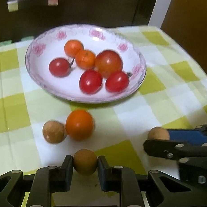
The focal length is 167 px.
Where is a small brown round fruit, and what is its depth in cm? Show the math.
Location: (85, 160)
Edges: (85, 149), (85, 175)
Span in pixels = 175 − 149 = 26 px
Real span ≈ 2.4 cm
Distance from the camera = focal length × real span ÷ span in pixels = 167 × 2.4 ÷ 26 = 15.4 cm
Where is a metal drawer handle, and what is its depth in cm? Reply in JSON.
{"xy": [32, 2], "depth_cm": 21.9}
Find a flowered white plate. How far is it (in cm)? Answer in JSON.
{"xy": [98, 32], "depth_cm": 27.7}
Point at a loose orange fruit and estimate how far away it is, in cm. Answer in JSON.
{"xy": [79, 125], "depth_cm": 18.1}
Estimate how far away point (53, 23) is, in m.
0.284
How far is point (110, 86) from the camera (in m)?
0.213
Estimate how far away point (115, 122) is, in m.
0.216
